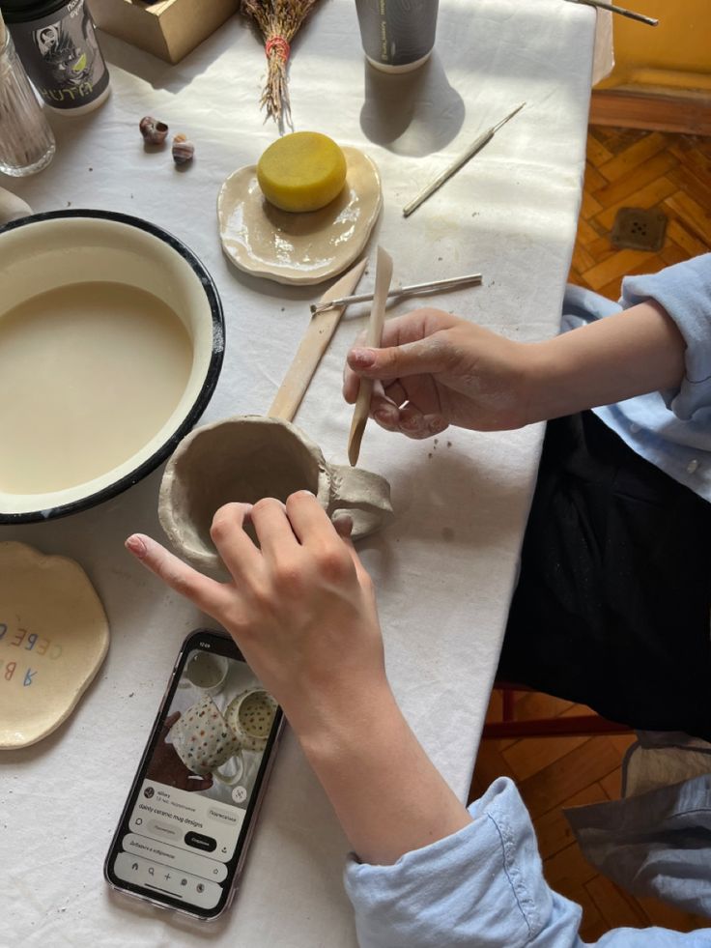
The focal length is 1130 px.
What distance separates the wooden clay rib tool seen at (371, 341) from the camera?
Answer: 0.668 m.
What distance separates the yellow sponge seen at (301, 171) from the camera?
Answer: 0.751 m.
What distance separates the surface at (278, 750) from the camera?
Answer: 0.626 m.
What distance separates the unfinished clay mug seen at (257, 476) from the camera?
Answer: 0.664 m.
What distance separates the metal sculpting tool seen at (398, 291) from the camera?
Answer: 0.736 m.
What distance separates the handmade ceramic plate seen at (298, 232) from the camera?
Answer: 0.767 m.
